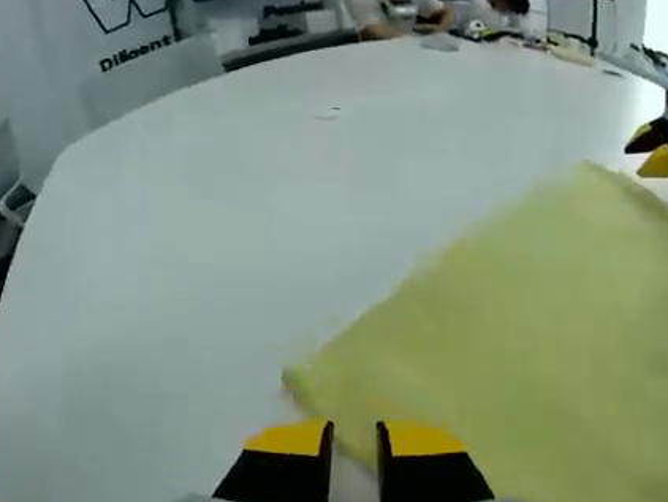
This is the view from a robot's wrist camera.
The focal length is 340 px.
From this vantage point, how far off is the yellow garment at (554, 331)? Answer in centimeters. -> 14.8
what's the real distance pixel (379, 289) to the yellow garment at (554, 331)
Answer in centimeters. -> 10.3
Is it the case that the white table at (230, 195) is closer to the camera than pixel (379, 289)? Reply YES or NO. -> NO
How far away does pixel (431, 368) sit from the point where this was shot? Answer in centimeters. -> 14.6
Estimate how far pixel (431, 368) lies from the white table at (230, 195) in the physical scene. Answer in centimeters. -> 22.3
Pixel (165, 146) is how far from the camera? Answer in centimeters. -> 42.5
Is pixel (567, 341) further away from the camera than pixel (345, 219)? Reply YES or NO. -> NO
